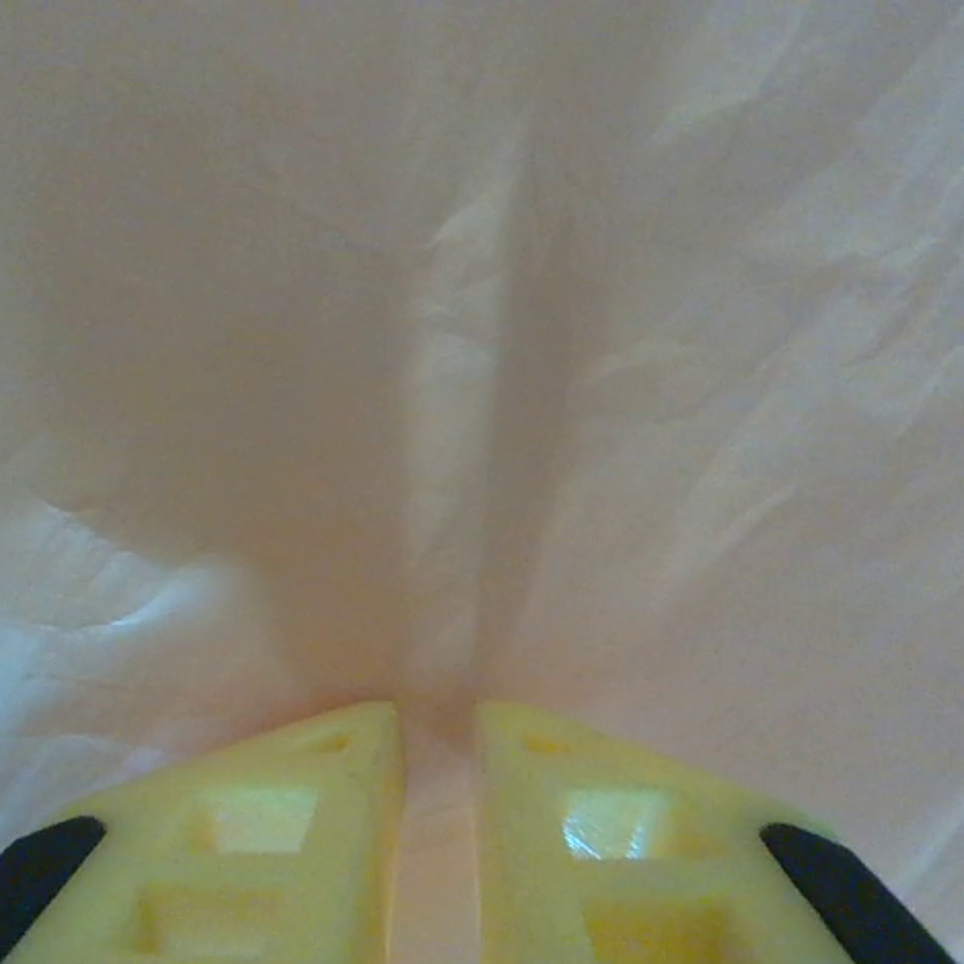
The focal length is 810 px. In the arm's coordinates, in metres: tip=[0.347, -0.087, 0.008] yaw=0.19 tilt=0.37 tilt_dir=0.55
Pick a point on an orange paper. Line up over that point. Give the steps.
Orange paper: at (636, 309)
Going straight down, the gripper lands at: (434, 740)
Offset right in the picture ≈ 0.020 m
Offset up in the picture ≈ 0.050 m
Picture right, in the arm's axes = (cos(yaw), sin(yaw)) = (cos(0.19), sin(0.19)) = (0.982, 0.189)
Picture up, in the arm's axes = (-sin(yaw), cos(yaw)) = (-0.189, 0.982)
Move = offset right × picture right + offset up × picture up = 0.020 × (0.982, 0.189) + 0.050 × (-0.189, 0.982) = (0.010, 0.053) m
Target = tip + move = (0.347, -0.087) + (0.010, 0.053) = (0.357, -0.034) m
Distance to move = √(0.010² + 0.053²) = 0.054 m
Lined up before the move (within 0.02 m)? 0.054 ≥ 0.02, so no
